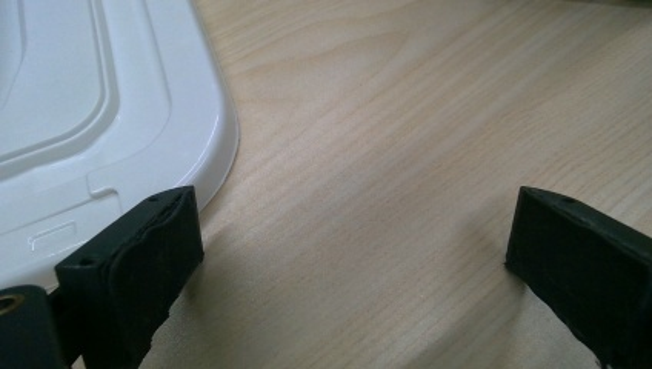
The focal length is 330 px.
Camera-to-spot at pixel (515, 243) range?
8.5 centimetres
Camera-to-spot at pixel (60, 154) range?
10.6 centimetres
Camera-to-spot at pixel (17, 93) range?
11.3 centimetres
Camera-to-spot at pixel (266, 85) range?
12.9 centimetres
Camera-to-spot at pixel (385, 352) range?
8.9 centimetres
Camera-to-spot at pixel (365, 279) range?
9.7 centimetres
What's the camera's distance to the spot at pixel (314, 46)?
13.8 centimetres
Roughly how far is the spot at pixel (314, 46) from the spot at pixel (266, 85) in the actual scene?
2.8 centimetres
